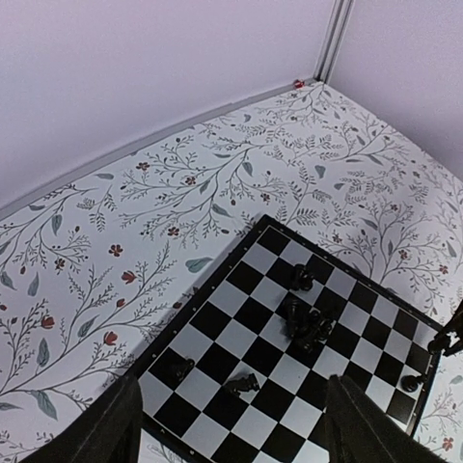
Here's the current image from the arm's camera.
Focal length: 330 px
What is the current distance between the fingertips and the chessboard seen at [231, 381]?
About 20.9 centimetres.
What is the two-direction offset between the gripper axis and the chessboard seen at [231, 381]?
Left 0.1 centimetres, then down 16.3 centimetres.
